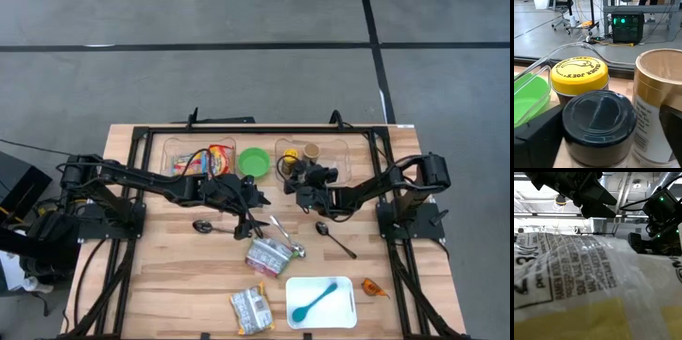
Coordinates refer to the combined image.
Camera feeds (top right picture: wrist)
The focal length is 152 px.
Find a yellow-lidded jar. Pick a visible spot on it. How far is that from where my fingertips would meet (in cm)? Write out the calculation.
Where the fingertips would meet: pixel (615, 110), depth ≈ 10.9 cm
Yellow-lidded jar: pixel (579, 76), depth ≈ 11.5 cm
Ahead = object depth − fingertip depth = 11.5 − 10.9 = 0.6 cm
Right of the fingertips ≈ -2.6 cm
Down from the fingertips ≈ -2.5 cm
Straight-line distance = √(ahead² + right² + down²) = √(0.6² + (-2.6)² + (-2.5)²) = 3.7 cm
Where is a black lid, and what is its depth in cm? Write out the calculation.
Location: (598, 122)
Edges: (563, 125), (634, 112)
Apparent size = √((634 − 563)² + (125 − 112)²) = 72 px
Real size ≈ 4.2 cm
Distance = focal length × real size / apparent size = 152 × 4.2 / 72 = 8.9 cm
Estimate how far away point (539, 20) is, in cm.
443.8
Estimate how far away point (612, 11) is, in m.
2.669
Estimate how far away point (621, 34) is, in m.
2.694
